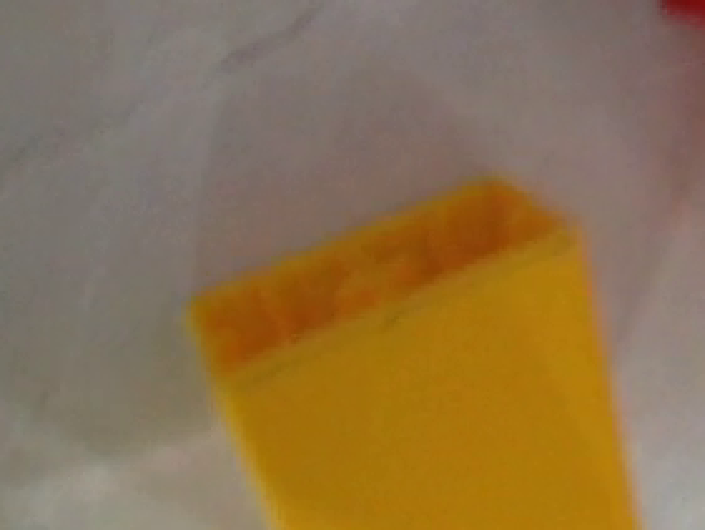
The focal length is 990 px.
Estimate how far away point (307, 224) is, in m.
0.087
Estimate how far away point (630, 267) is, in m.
0.098
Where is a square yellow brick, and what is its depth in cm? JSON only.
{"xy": [412, 385], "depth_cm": 7.7}
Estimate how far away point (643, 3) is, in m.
0.088
